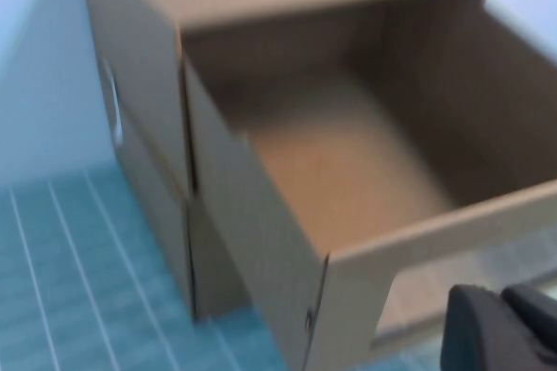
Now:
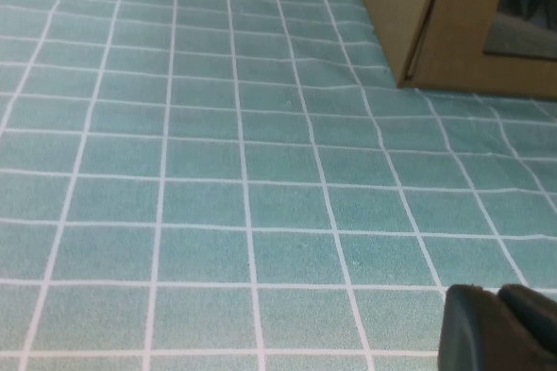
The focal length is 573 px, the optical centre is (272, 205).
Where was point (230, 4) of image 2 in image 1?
[36, 287]
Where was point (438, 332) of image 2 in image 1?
out of view
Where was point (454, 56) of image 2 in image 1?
[225, 292]
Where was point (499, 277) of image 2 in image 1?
out of view
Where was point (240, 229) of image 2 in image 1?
out of view
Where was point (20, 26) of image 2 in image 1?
out of view
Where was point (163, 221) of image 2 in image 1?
out of view
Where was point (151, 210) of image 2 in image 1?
out of view
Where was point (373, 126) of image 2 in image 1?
out of view
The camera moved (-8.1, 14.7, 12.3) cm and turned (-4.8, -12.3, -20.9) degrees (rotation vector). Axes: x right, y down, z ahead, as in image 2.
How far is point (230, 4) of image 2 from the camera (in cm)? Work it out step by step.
In image 1: (36, 287)
Lens distortion: small
With the camera's turn undone = (36, 287) rotated by (4.8, 12.3, 20.9) degrees = (164, 174)
Parallax in y = 174 - 4 = 170 px
Pixels from centre = 174 - 205 = -31 px
Depth = (focal length * move down - pixels from centre * move ahead) / parallax = (573 * 14.7 - (-31) * 12.3) / 170 = (8423.1 - (-381.3)) / 170 = 8804.4 / 170 = 51.8 cm
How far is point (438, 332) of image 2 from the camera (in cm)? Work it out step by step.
In image 1: out of view, so can't triangulate
Depth by eye ~ 26.9 cm
